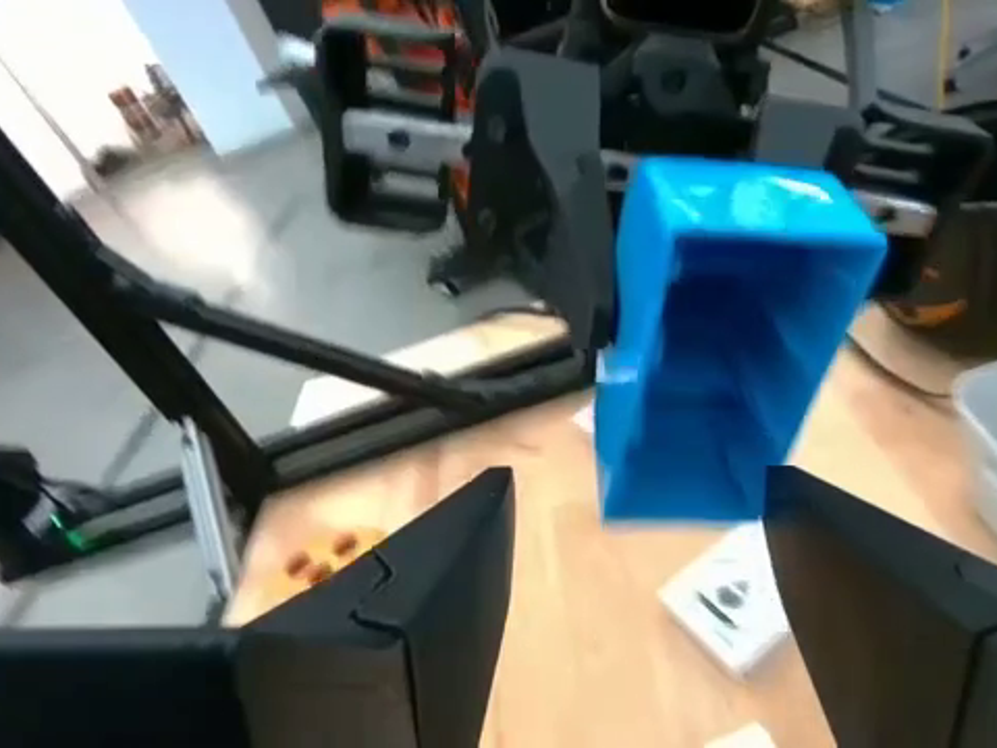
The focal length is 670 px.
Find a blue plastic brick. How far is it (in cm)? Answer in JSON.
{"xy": [748, 237], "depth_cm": 9.5}
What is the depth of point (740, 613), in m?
0.371
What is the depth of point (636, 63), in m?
0.181
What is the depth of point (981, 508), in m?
0.382
